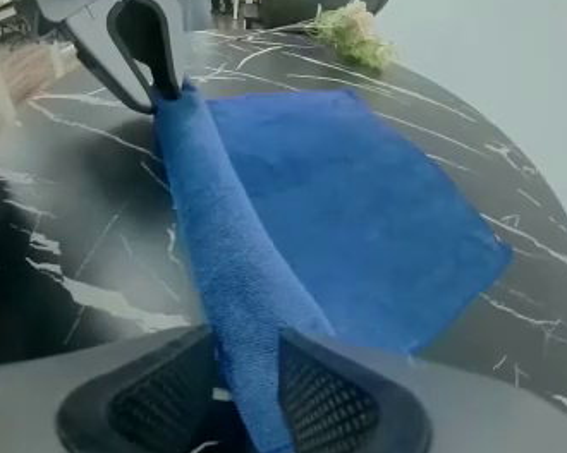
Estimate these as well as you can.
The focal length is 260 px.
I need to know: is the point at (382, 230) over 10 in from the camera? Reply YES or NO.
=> NO
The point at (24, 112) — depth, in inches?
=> That's 7.9 in.
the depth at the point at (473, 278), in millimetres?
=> Roughly 186 mm from the viewpoint.
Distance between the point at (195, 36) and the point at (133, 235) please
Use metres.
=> About 0.479 m.
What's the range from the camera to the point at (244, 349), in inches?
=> Close to 4.7 in.
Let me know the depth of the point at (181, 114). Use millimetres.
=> The depth is 196 mm.
